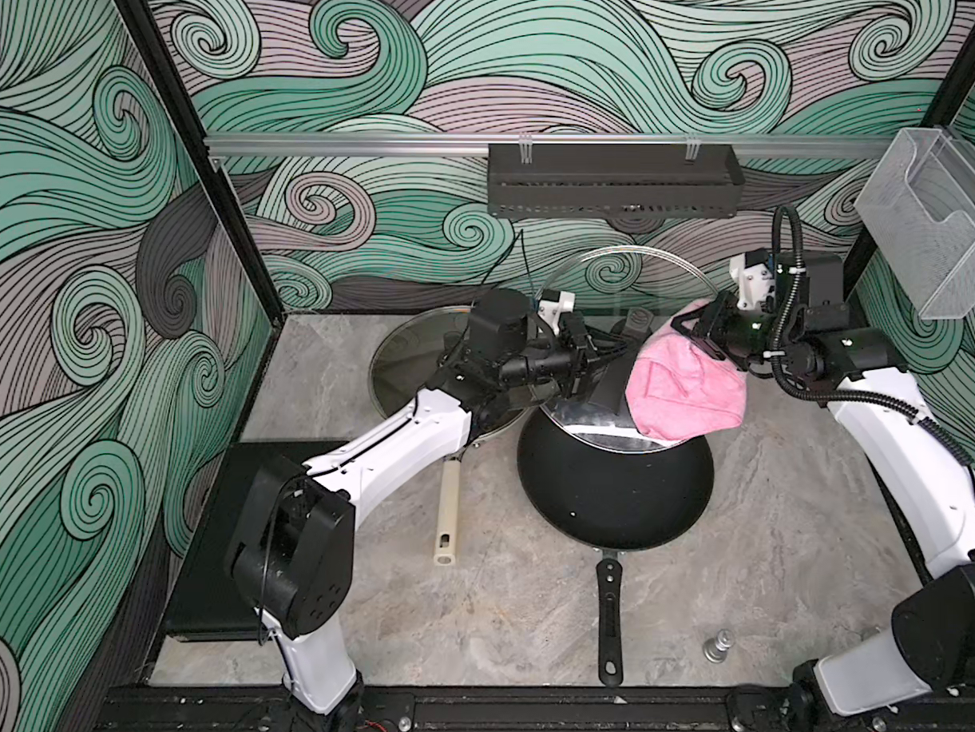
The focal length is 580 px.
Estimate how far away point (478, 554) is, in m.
0.904
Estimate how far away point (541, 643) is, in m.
0.819
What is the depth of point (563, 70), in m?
0.892
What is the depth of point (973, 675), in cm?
44.1
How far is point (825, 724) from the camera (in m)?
0.646
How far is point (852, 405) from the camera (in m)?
0.530
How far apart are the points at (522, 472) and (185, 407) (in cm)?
56.8
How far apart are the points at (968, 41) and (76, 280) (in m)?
1.273
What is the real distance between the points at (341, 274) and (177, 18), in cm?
48.9
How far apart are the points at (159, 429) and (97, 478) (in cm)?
13.5
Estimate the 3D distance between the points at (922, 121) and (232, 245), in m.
1.227
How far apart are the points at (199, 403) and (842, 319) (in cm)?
97.9
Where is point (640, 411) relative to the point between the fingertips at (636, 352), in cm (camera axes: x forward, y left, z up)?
2.0, -1.0, -8.0
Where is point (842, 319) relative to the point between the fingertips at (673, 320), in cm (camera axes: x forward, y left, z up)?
-19.3, -12.5, -1.2
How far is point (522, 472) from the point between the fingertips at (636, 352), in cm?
28.1
